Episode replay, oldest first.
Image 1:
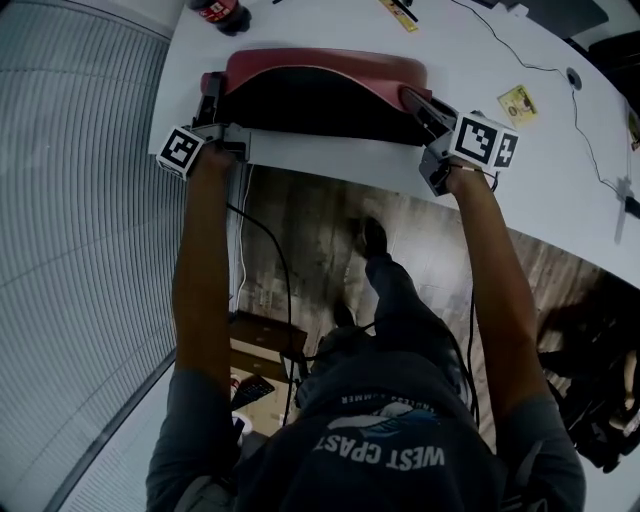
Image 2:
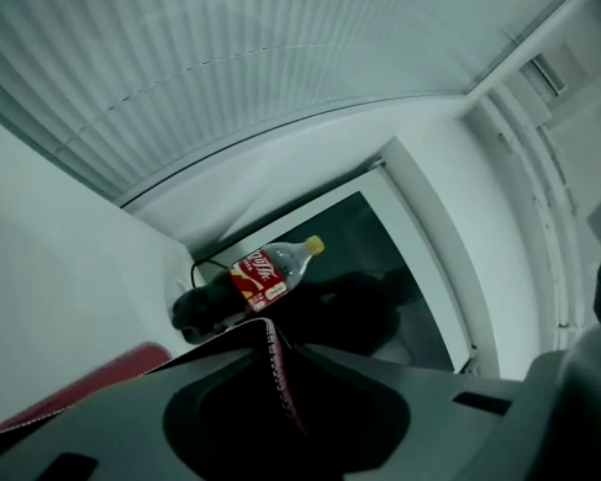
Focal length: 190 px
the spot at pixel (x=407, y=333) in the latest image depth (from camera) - 39.3 cm
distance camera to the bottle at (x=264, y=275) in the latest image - 23.5 cm
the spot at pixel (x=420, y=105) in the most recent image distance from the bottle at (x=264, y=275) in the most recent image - 86.3 cm
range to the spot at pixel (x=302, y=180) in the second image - 67.6 cm
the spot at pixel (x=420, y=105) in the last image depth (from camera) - 59.5 cm
